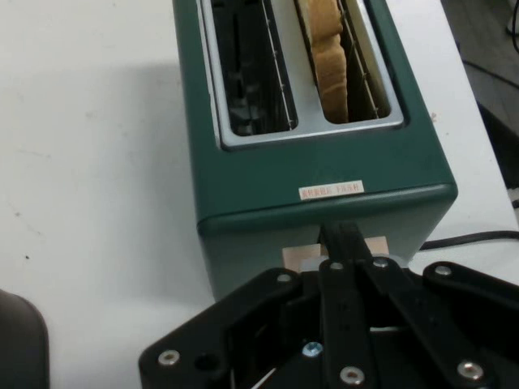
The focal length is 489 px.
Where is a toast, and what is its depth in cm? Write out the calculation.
Location: (327, 56)
Endpoints: (314, 63), (344, 56)
Size in pixels = √((344 − 314)² + (63 − 56)²) = 31 px
True size ≈ 1.6 cm
Distance = focal length × true size ÷ size in pixels = 489 × 1.6 ÷ 31 = 25.2 cm
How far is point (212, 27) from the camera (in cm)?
27.7
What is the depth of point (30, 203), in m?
0.401
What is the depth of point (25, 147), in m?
0.426
